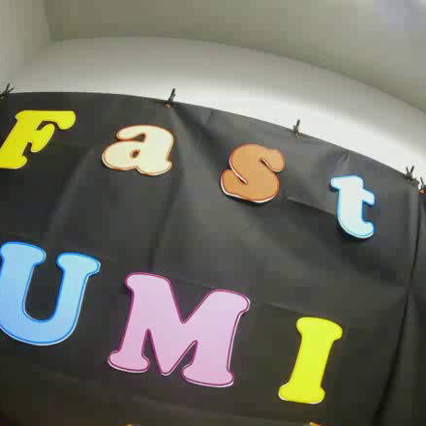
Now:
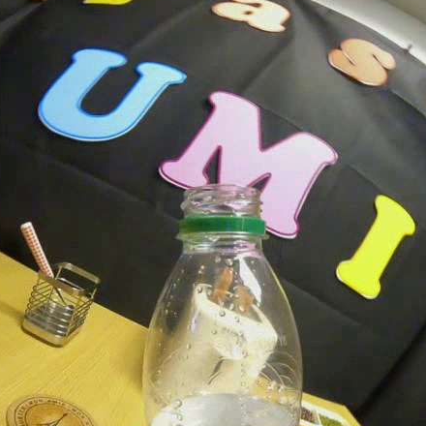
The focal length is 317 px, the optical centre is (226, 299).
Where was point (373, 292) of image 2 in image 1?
[318, 398]
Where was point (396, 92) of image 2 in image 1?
[292, 197]
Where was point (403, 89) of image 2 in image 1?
[298, 189]
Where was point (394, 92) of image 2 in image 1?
[290, 198]
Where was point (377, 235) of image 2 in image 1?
[307, 353]
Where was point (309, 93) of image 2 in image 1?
[210, 237]
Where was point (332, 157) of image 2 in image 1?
[246, 304]
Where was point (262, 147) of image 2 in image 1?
[183, 318]
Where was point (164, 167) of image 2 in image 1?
[110, 358]
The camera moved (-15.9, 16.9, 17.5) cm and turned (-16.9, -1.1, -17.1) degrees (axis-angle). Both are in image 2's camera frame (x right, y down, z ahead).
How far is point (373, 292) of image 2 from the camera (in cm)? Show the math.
In image 1: (318, 398)
Lens distortion: too large to triangulate
Depth ≈ 77.1 cm
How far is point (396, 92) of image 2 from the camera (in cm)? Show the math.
In image 1: (292, 197)
Lens distortion: too large to triangulate
Depth ≈ 65.9 cm
